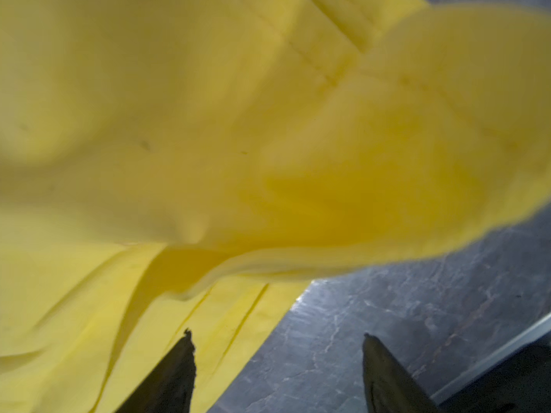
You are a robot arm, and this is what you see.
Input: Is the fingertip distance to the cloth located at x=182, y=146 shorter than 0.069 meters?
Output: No
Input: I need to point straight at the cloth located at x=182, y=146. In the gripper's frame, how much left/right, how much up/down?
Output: Left: 0.042 meters, up: 0.058 meters
